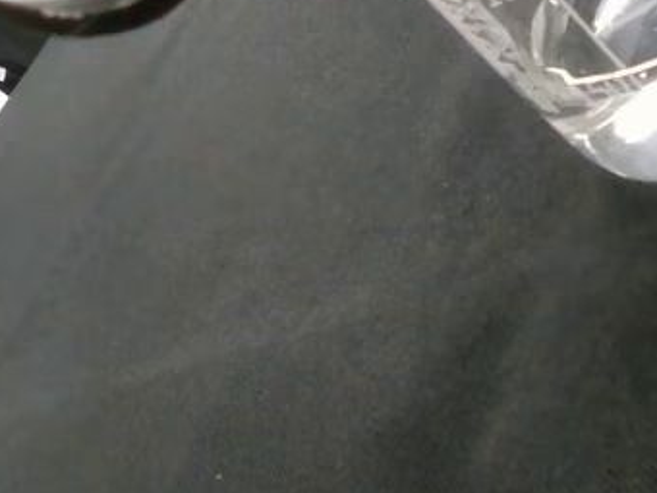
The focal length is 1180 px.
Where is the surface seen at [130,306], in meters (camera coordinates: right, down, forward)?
(-0.047, 0.014, 0.285)

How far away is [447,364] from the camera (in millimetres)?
164

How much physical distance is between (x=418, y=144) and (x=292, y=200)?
39 millimetres

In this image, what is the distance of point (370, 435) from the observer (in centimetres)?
16.7

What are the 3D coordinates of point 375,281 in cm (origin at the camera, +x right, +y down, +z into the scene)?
(0.8, 0.6, 19.6)

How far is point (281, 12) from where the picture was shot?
345mm

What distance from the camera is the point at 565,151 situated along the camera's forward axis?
17.5 cm

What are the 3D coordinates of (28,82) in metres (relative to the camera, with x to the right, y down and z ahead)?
(-0.151, -0.083, 0.621)

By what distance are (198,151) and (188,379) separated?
0.346 feet

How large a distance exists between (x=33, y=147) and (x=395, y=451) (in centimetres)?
37.2

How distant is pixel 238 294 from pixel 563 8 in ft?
0.399

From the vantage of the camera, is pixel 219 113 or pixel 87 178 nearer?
pixel 219 113

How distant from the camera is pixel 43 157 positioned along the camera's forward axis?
474mm

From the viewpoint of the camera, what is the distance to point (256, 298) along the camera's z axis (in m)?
0.230

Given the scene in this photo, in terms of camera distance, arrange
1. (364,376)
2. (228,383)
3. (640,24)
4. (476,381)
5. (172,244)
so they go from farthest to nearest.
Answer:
1. (172,244)
2. (228,383)
3. (364,376)
4. (476,381)
5. (640,24)

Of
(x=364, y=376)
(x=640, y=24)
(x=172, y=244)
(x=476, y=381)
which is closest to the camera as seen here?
(x=640, y=24)

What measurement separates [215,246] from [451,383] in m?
0.115

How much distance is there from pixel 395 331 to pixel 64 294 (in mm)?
173

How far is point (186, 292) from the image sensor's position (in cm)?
26.1

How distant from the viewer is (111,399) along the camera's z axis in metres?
0.255

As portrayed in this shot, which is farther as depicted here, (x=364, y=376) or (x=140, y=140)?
(x=140, y=140)

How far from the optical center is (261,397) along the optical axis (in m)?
0.201

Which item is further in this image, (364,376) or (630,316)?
(364,376)
